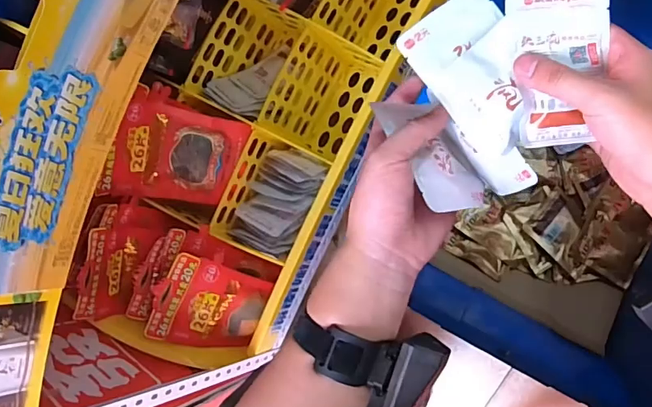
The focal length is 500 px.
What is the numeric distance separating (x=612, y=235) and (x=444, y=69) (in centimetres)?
58.0

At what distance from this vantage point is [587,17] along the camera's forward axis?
0.899 ft

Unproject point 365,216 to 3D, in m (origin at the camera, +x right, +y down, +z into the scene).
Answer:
(0.027, 0.009, 0.341)

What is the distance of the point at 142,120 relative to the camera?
60.0 cm

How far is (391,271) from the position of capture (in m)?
0.341

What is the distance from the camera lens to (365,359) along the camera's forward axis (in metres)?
0.326

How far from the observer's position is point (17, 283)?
276mm

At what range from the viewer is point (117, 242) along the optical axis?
1.916 feet

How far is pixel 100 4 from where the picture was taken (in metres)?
0.247

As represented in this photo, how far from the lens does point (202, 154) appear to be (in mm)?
633

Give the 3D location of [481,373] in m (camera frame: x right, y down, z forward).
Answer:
(0.276, 0.313, 0.833)

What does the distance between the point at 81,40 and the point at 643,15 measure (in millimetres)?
782

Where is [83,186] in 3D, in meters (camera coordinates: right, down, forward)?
(-0.163, -0.012, 0.302)

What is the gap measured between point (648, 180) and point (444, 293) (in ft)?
1.446

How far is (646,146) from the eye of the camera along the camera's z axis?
0.774 feet
